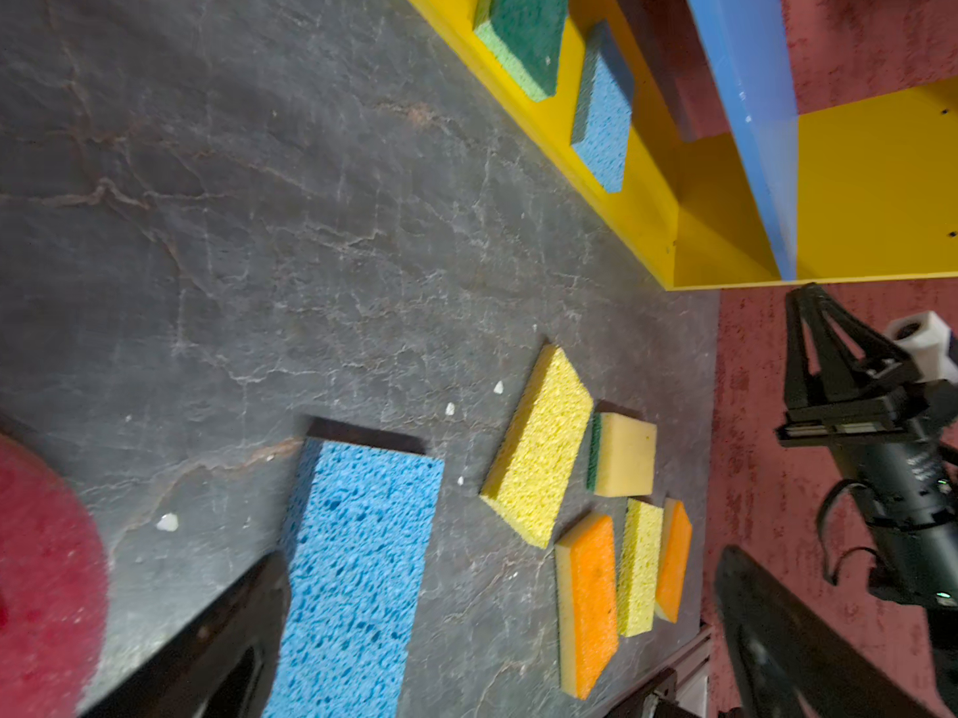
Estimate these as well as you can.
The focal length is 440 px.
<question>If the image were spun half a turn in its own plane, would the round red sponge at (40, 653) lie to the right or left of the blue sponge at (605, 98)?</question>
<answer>right</answer>
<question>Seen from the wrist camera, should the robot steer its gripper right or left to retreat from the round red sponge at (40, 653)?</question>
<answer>right</answer>
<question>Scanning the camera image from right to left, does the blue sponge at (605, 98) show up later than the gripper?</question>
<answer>no</answer>
